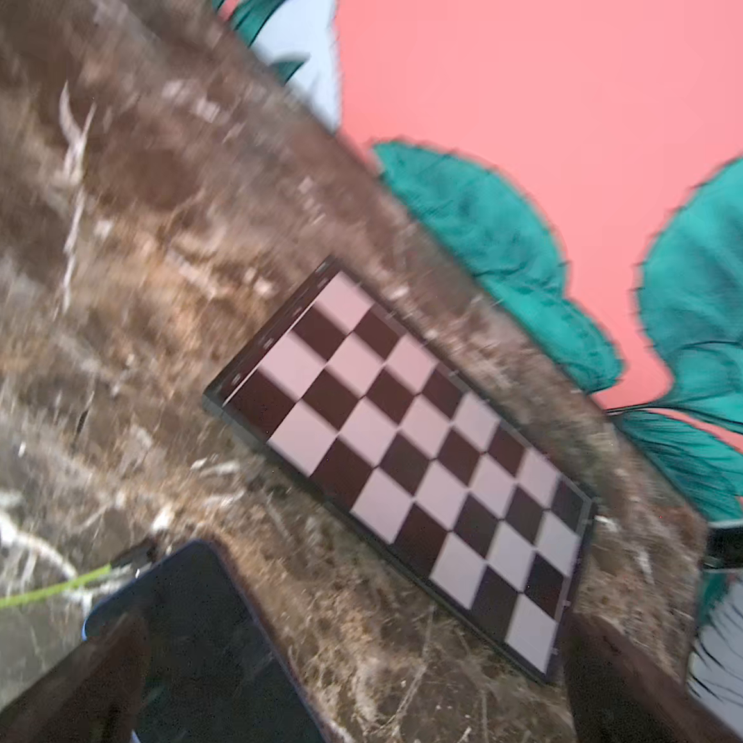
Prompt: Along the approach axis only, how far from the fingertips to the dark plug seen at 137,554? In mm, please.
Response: ~109 mm

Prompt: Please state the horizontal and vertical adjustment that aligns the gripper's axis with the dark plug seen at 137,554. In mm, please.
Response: 116 mm left, then 88 mm down

